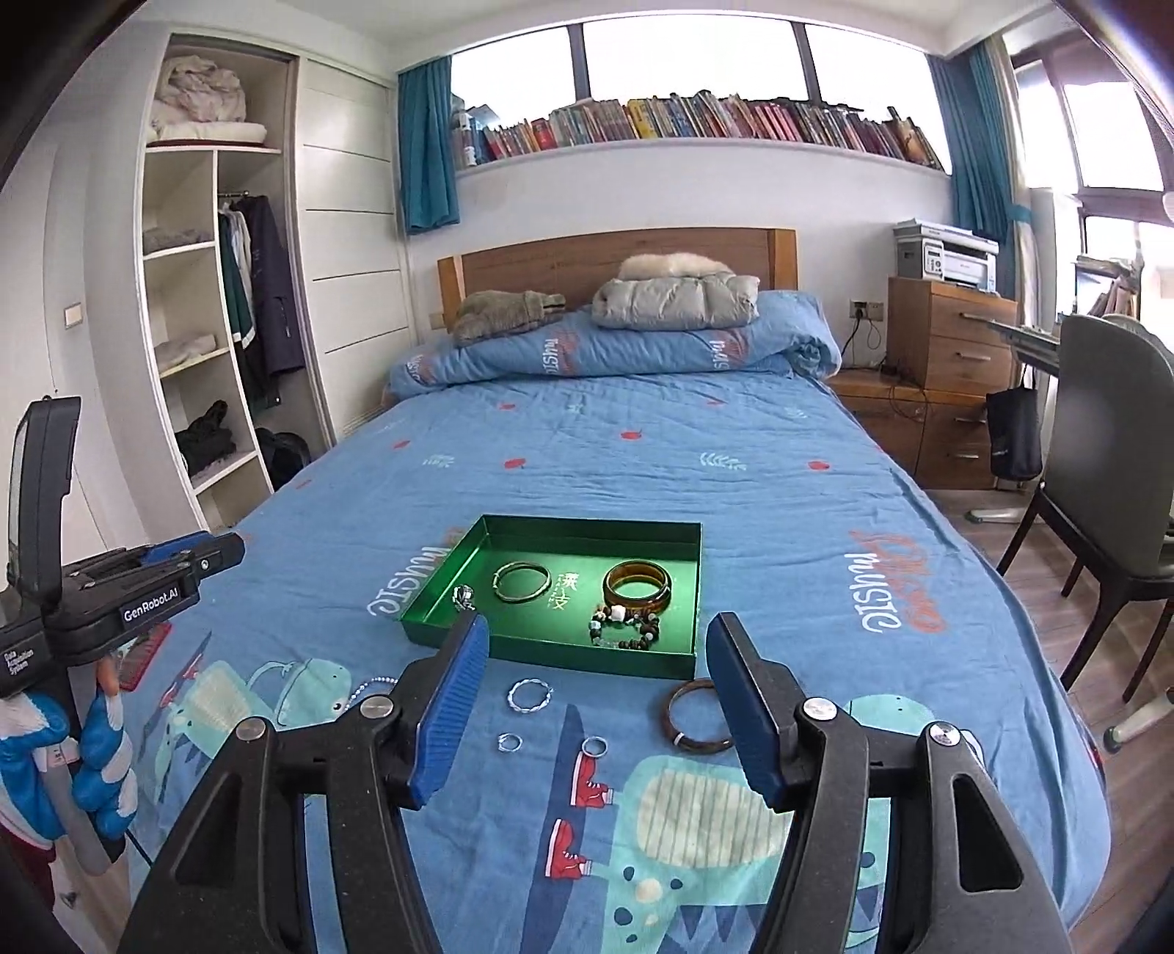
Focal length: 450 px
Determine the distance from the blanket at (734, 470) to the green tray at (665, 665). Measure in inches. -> 18.5 inches
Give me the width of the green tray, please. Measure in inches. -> 12.2 inches
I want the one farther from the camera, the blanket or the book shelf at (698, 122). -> the book shelf
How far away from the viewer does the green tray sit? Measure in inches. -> 14.8 inches
